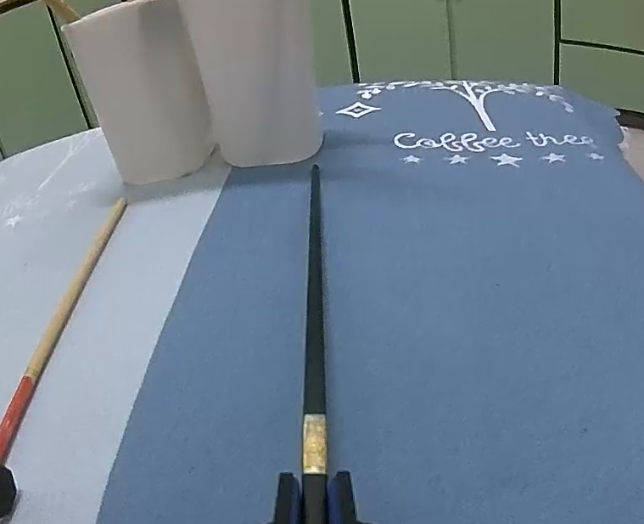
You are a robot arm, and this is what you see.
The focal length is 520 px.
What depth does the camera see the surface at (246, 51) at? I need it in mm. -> The depth is 280 millimeters.
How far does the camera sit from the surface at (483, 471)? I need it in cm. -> It's roughly 13.3 centimeters from the lens.
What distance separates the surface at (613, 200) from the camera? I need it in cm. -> Around 24.5 centimeters.
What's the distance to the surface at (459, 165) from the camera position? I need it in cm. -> Roughly 29.0 centimeters from the viewpoint.
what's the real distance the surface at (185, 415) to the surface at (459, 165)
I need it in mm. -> Close to 206 millimeters.
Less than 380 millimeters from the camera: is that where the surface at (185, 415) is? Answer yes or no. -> Yes.
